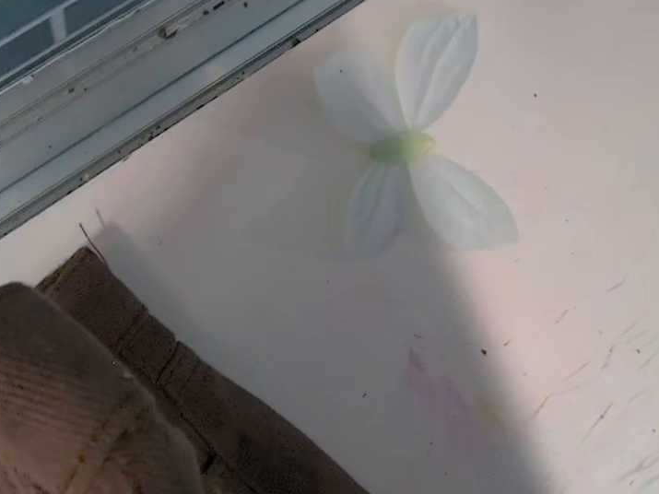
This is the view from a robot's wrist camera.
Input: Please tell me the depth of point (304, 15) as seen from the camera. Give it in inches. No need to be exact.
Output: about 12 in
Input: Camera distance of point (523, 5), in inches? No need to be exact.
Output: about 13 in
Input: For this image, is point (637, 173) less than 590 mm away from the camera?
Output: yes
